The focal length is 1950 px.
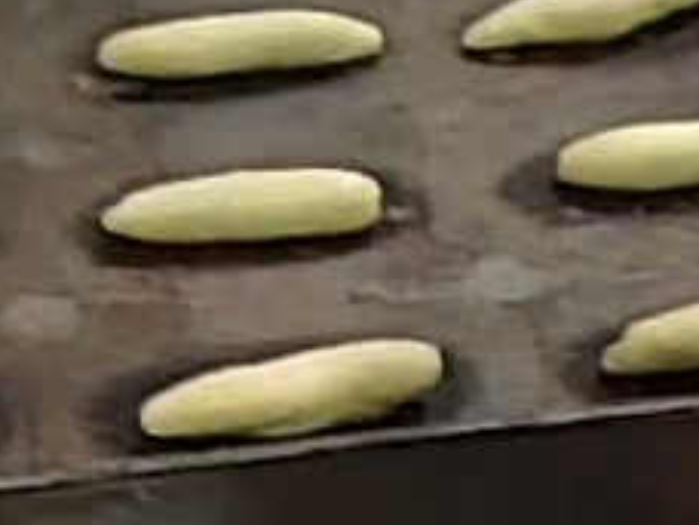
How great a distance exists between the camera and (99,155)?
52.5 cm

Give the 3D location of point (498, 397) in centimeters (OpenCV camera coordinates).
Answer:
(3.6, 3.3, 47.6)

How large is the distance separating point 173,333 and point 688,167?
14.8cm

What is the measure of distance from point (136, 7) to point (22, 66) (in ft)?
0.125

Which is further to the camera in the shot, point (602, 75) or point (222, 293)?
point (602, 75)

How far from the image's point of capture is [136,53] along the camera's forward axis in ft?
1.766

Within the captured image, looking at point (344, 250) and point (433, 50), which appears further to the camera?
point (433, 50)

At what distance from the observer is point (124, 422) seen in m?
0.465

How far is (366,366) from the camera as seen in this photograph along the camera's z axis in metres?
0.467

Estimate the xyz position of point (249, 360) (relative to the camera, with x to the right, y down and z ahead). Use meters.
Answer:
(-0.024, 0.024, 0.471)

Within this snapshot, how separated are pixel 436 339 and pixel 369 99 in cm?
8.6

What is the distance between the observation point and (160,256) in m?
0.499

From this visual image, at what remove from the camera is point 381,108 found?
54.1cm

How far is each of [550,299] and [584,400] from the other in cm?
3.6

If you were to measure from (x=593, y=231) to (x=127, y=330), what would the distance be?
126 mm

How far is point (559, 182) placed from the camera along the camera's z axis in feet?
1.710

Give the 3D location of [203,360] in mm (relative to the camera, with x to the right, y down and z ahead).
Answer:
(-35, 24, 470)

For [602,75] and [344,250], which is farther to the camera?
[602,75]

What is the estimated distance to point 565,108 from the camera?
1.782 feet

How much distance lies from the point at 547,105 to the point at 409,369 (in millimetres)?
111

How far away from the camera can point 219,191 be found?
503 mm
